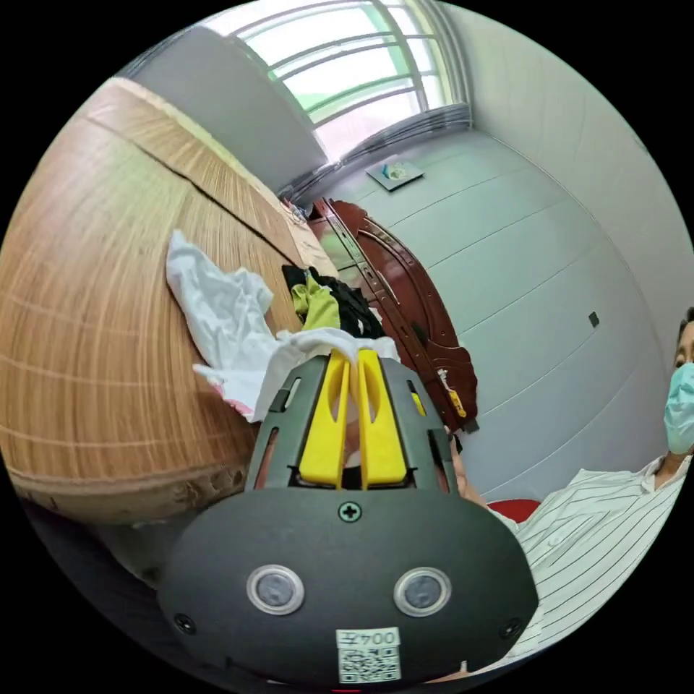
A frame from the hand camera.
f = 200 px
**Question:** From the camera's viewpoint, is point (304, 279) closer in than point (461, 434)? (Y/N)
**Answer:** Y

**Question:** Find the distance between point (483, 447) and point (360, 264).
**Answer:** 1.95 m

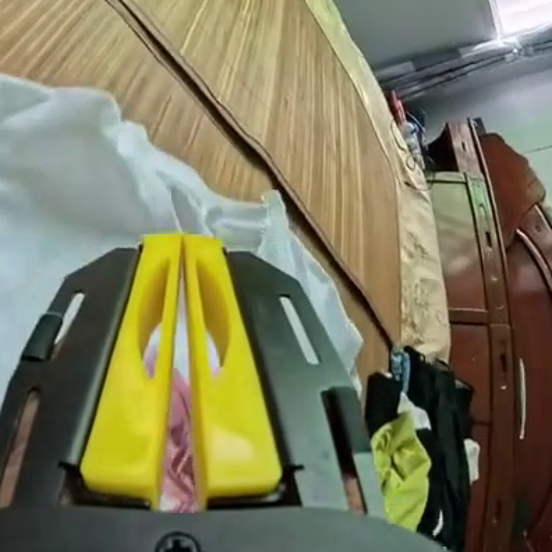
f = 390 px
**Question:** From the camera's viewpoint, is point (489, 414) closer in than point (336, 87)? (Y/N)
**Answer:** N

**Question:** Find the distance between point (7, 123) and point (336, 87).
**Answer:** 0.98 m

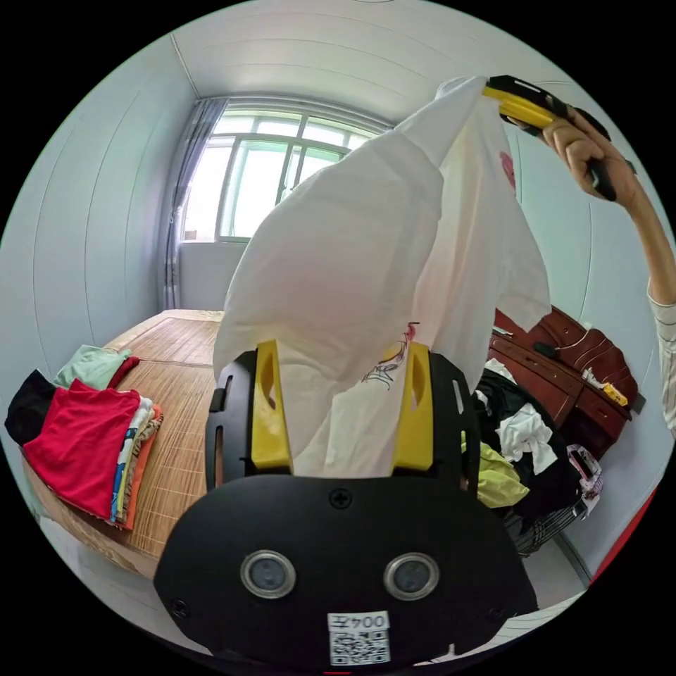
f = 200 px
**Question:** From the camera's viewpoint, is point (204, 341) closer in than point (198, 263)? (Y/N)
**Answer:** Y

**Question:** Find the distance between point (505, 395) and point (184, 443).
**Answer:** 1.44 m

